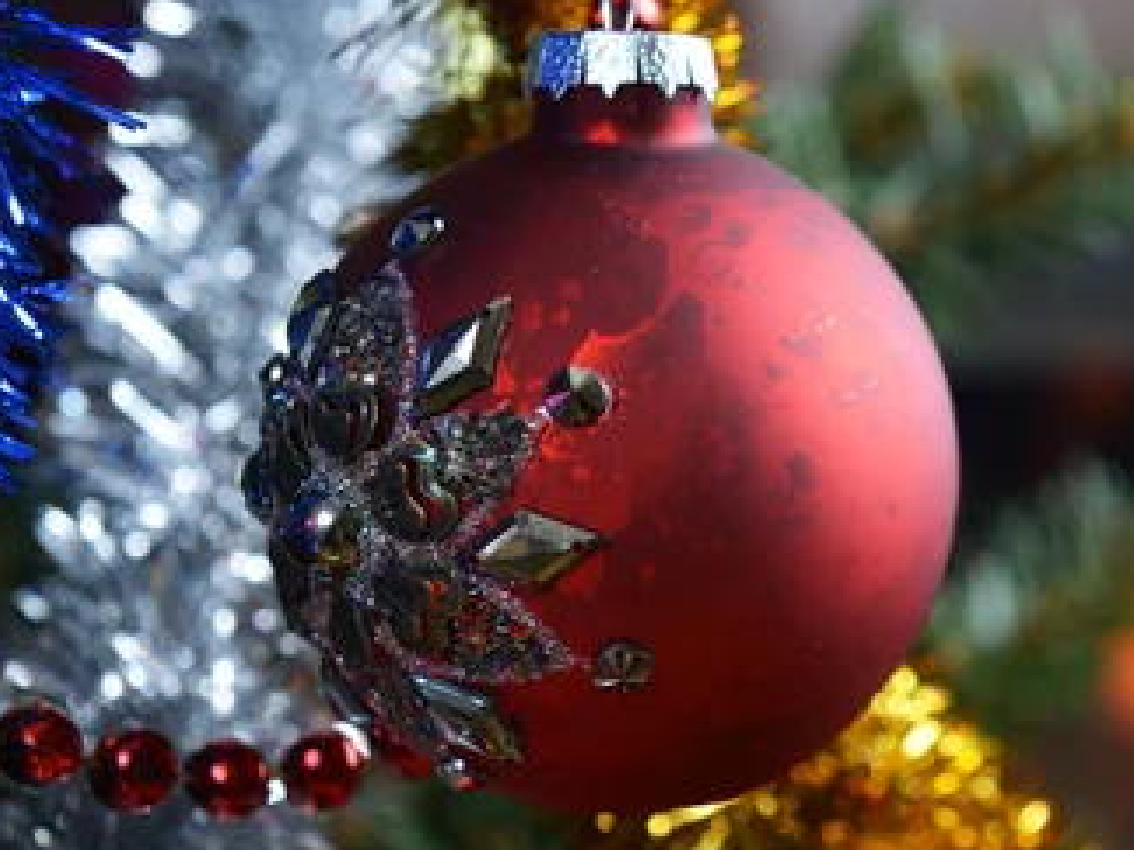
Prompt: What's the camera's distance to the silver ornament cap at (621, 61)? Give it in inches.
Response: ~16.8 inches

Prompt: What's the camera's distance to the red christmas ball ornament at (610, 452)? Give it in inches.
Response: ~16.1 inches

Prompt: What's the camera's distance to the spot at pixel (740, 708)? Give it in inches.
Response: ~16.4 inches

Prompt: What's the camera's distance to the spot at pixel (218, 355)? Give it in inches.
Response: ~21.3 inches

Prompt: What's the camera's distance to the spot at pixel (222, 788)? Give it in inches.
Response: ~18.5 inches

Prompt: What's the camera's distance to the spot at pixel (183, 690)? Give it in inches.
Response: ~19.3 inches

